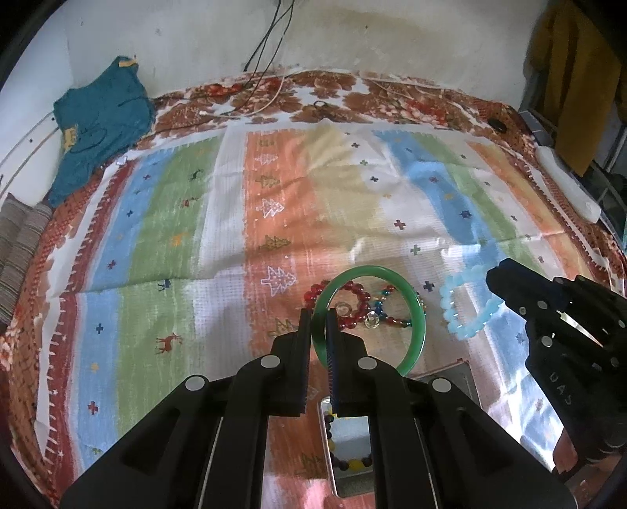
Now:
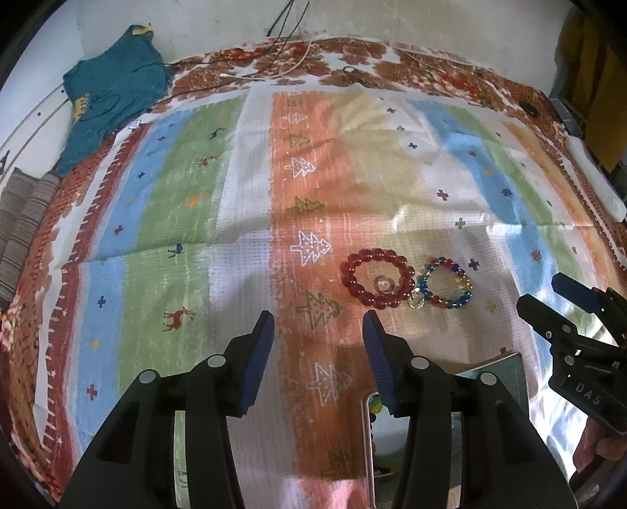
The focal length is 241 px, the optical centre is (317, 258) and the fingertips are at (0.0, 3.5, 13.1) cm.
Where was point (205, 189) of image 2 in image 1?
[187, 229]
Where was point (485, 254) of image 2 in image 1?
[440, 275]
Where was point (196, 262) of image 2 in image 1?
[182, 295]
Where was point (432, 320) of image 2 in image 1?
[387, 338]
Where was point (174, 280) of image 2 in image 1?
[164, 310]
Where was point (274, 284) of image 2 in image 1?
[248, 313]
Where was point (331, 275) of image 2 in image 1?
[296, 303]
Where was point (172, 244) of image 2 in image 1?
[161, 279]
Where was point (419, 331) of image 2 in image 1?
[375, 348]
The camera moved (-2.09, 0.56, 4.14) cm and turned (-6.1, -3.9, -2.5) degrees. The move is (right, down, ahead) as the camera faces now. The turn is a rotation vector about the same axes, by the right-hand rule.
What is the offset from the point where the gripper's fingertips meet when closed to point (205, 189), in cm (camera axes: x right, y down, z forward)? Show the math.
In image 1: (187, 229)
Lens distortion: too large to triangulate
Depth: about 28.6 cm
Right of the camera: about -15.0 cm
Down from the camera: about -9.1 cm
From the fingertips = (right, down, depth) - fingertips = (-15.0, -9.1, 28.6) - (0.0, 3.5, 13.1) = (-15.0, -12.6, 15.5) cm
Between the fingers? no
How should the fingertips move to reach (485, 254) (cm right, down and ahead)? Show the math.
In image 1: (440, 275)
Lens distortion: too large to triangulate
Depth: about 24.8 cm
Right of the camera: about 20.9 cm
Down from the camera: about -0.5 cm
From the fingertips = (right, down, depth) - fingertips = (20.9, -0.5, 24.8) - (0.0, 3.5, 13.1) = (20.9, -4.0, 11.7) cm
Between the fingers? no
